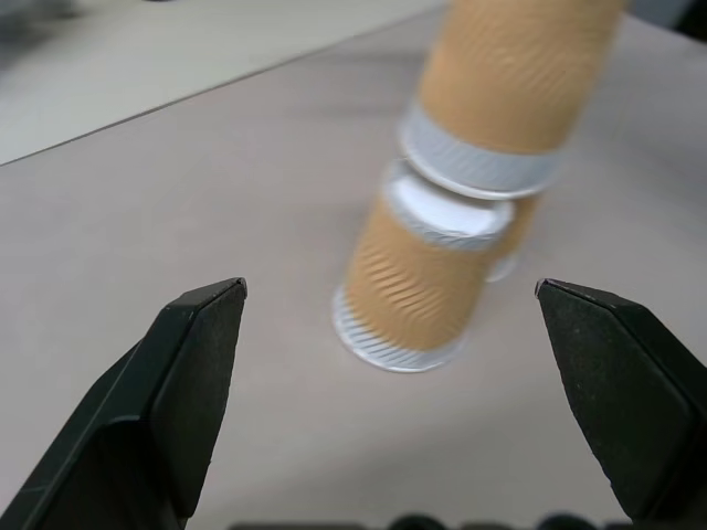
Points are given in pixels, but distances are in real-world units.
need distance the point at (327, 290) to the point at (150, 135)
18 cm
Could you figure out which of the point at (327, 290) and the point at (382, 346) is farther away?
the point at (327, 290)
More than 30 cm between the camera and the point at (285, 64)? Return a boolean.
true
